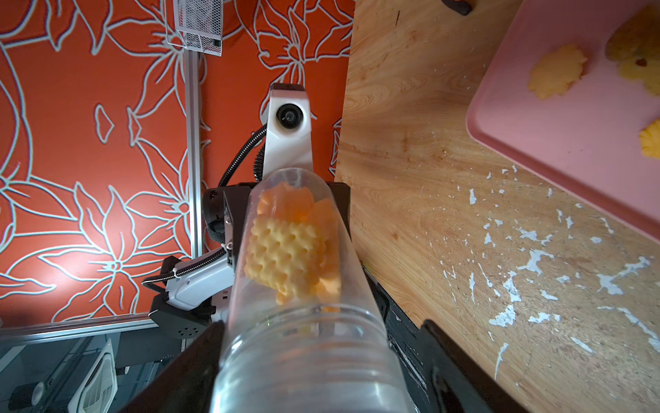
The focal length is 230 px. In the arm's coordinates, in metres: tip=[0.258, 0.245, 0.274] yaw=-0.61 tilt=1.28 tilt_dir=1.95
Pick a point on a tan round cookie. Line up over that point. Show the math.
Tan round cookie: at (555, 72)
Going straight down, the gripper lands at: (637, 284)
Error right in the image ~ -0.029 m
Error up in the image ~ 0.176 m
Image right, in the arm's axes = (cos(yaw), sin(yaw)) = (cos(-0.61), sin(-0.61)) = (0.820, -0.573)
Image up, in the arm's axes = (-sin(yaw), cos(yaw)) = (0.573, 0.820)
Move = error right * image right + error up * image up = -0.029 * (0.820, -0.573) + 0.176 * (0.573, 0.820) = (0.077, 0.161) m
Target = tip + move = (0.258, 0.245) + (0.077, 0.161) = (0.335, 0.406) m
Length of the move = sqrt(0.077**2 + 0.161**2) = 0.178 m
Lined up before moving (within 0.02 m)? 0.178 >= 0.02, so no
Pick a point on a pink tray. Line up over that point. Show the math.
Pink tray: at (571, 136)
Going straight down, the gripper lands at: (637, 284)
Error right in the image ~ -0.028 m
Error up in the image ~ 0.120 m
Image right, in the arm's axes = (cos(yaw), sin(yaw)) = (cos(-0.61), sin(-0.61)) = (0.820, -0.573)
Image up, in the arm's axes = (-sin(yaw), cos(yaw)) = (0.573, 0.820)
Move = error right * image right + error up * image up = -0.028 * (0.820, -0.573) + 0.120 * (0.573, 0.820) = (0.046, 0.114) m
Target = tip + move = (0.258, 0.245) + (0.046, 0.114) = (0.304, 0.359) m
Length of the move = sqrt(0.046**2 + 0.114**2) = 0.123 m
Lined up before moving (within 0.02 m)? 0.123 >= 0.02, so no
